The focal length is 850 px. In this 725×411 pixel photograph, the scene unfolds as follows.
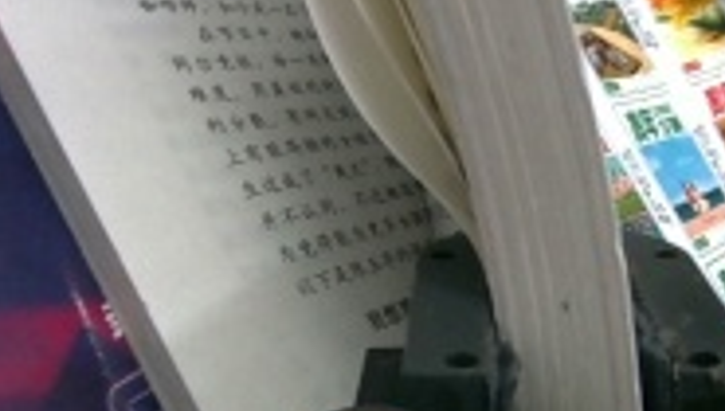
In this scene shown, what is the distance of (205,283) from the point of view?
11.2 centimetres

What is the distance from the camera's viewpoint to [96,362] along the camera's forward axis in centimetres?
9.9

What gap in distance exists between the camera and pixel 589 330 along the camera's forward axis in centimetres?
7.6

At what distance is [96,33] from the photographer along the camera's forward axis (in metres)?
0.12

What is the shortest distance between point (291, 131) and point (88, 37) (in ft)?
0.10

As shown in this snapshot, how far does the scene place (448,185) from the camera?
0.10 meters

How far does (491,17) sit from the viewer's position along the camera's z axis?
3.18 inches

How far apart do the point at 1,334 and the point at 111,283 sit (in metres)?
0.01

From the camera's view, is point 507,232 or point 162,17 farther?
point 162,17

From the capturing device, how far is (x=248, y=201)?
104 millimetres

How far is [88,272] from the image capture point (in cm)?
10.4

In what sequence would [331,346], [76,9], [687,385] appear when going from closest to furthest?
1. [687,385]
2. [331,346]
3. [76,9]

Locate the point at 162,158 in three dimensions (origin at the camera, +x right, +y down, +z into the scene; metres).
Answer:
(-0.026, -0.006, 0.119)

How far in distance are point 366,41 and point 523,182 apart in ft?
0.09

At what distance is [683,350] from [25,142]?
0.262ft

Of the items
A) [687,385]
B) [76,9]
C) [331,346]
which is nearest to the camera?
[687,385]

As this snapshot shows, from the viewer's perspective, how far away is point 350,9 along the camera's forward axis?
0.311 feet

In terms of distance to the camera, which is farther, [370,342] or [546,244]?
[370,342]

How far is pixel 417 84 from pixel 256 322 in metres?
0.04

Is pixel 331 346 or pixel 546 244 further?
pixel 331 346

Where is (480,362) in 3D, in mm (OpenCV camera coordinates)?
(11, 14, 76)

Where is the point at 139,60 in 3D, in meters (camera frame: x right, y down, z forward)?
(-0.029, -0.019, 0.120)
